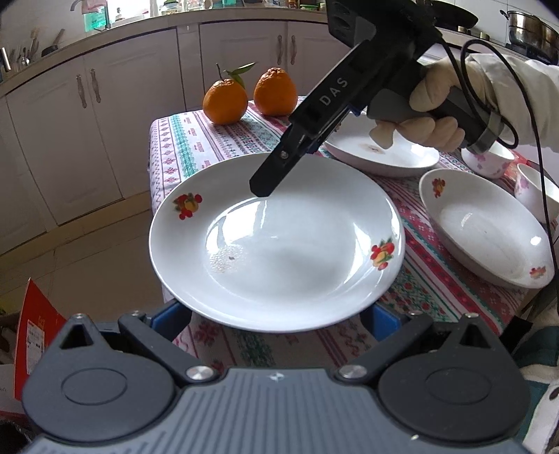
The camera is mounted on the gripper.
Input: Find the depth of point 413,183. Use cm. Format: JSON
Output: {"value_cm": 29.1}
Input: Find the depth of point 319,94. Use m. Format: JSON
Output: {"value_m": 0.128}
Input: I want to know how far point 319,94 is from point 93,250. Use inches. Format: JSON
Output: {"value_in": 47.2}
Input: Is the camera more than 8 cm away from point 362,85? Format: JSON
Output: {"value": true}
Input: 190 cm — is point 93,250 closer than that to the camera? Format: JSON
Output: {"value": true}
